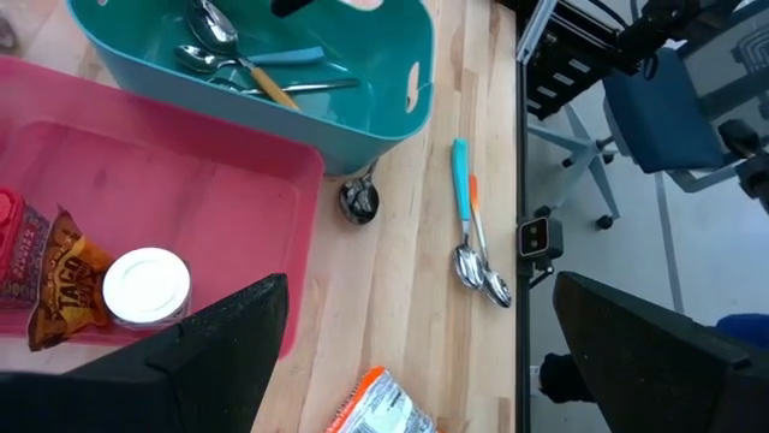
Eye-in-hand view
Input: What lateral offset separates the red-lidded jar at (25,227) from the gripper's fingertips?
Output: 24.2 cm to the left, more or less.
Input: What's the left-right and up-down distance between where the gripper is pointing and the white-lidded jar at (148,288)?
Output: Move the gripper 14.8 cm to the left and 5.7 cm down.
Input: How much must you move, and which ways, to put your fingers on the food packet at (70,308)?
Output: Approximately 19.8 cm to the left, 7.1 cm down and 9.9 cm forward.
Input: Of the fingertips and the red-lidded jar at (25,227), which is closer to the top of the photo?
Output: The red-lidded jar at (25,227) is closer to the top edge than the fingertips.
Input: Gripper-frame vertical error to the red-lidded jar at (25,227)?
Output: The up/down offset of the red-lidded jar at (25,227) from the tool axis, in the gripper's own frame, is 3.3 cm down.
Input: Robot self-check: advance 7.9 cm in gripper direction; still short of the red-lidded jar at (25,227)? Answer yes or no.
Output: yes
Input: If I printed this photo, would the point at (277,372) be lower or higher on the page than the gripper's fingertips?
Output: In the photo, the point at (277,372) appears lower than the gripper's fingertips.
